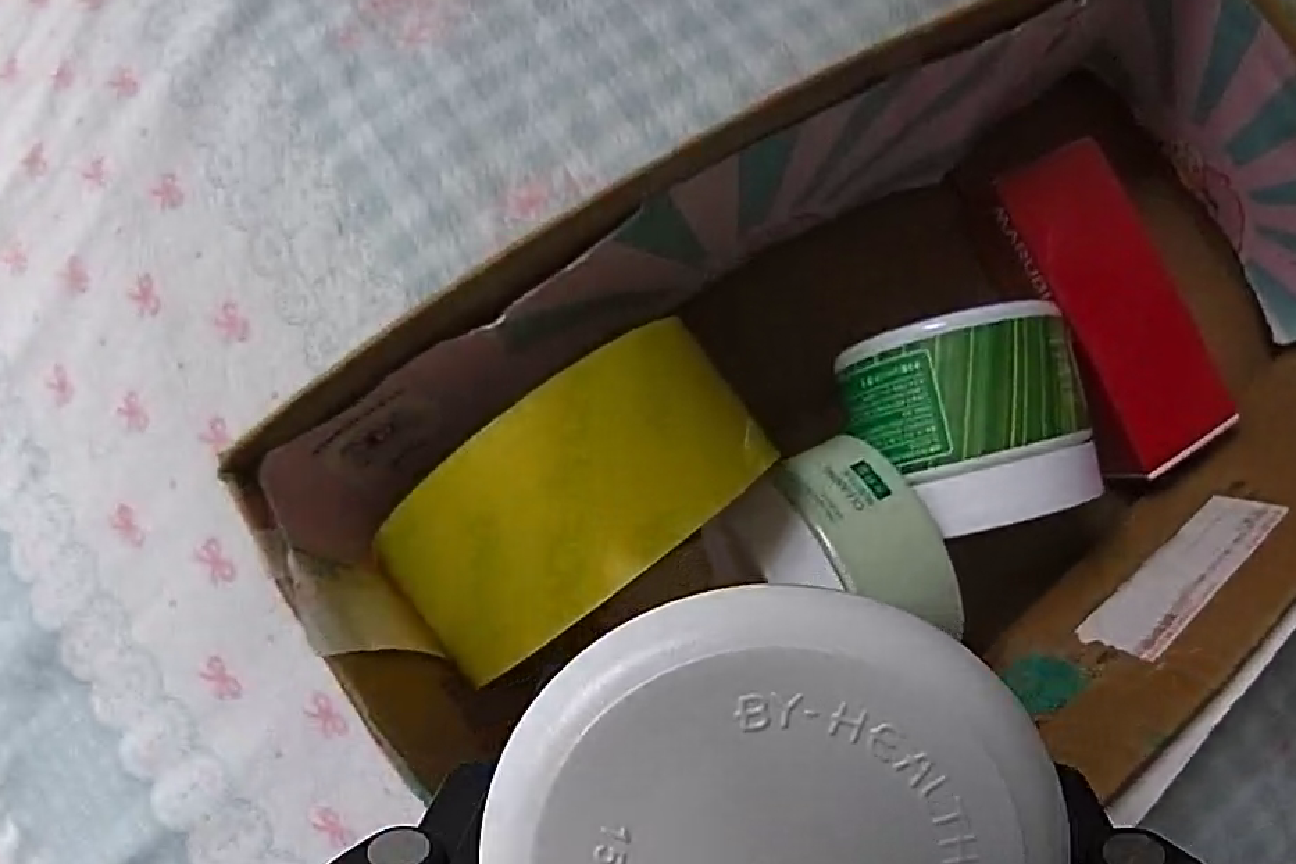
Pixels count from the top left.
**Question:** Order the cardboard box at column 910, row 260 and the yellow tape roll at column 632, row 447 by distance to the camera: which is closest?
**Answer:** the yellow tape roll

**Question:** What's the end-to-end length of the yellow tape roll at column 632, row 447?
**Answer:** approx. 8.5 cm

**Question:** open gripper how much for the yellow tape roll at column 632, row 447?
**Answer:** approx. 4.2 cm

**Question:** i need the depth for the red box at column 1157, row 391
**Answer:** approx. 24.8 cm

